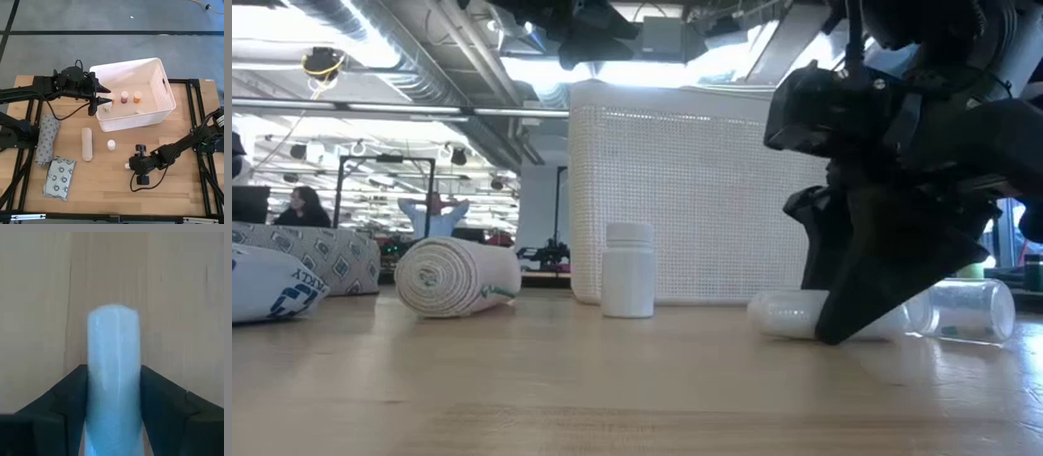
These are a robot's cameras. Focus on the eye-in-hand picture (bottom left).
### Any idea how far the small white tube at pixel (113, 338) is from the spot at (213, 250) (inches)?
3.3

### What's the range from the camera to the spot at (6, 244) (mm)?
112

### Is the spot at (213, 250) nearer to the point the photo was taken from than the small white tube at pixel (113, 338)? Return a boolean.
False

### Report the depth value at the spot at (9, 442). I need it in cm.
3.5

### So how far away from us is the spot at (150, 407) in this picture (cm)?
8.8

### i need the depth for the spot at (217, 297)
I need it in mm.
120

